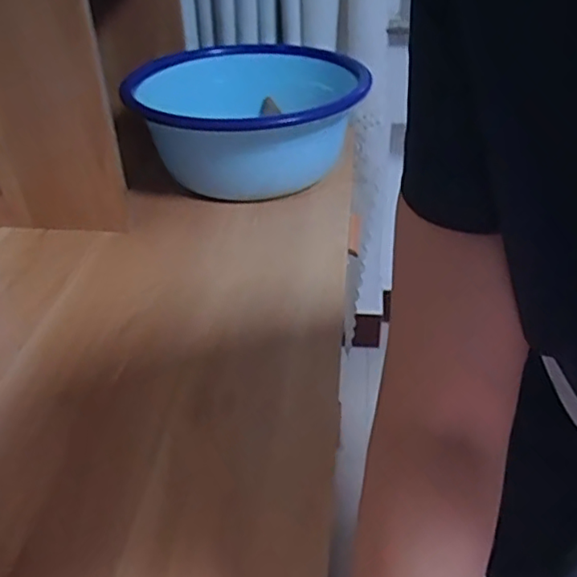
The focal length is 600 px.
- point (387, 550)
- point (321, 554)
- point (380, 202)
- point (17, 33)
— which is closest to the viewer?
point (387, 550)

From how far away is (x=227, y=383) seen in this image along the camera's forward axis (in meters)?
0.615

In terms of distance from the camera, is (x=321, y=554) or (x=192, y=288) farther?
(x=192, y=288)

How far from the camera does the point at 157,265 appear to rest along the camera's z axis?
0.789m

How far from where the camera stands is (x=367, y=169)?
129.6 centimetres

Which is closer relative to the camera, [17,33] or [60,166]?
[17,33]

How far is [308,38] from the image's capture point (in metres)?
1.113

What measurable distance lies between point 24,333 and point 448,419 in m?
0.542

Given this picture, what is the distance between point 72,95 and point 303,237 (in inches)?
14.43

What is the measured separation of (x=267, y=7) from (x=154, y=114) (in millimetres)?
412

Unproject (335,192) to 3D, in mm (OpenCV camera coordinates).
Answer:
(73, -148, 922)

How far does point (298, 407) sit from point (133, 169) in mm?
602

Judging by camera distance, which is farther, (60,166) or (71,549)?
(60,166)

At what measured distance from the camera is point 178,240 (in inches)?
32.68

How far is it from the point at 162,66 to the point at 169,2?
10.2 cm

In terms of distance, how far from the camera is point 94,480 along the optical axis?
1.704 feet

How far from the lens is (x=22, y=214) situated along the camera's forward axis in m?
0.906

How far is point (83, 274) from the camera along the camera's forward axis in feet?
2.549

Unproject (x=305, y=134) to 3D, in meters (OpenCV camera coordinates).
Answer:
(0.025, -0.218, 0.848)

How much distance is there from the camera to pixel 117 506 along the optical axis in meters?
0.499

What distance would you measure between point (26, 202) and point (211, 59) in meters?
0.402

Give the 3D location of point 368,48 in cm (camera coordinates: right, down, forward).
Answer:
(15.7, -47.1, 117.3)

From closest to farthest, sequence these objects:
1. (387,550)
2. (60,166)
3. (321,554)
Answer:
(387,550) → (321,554) → (60,166)
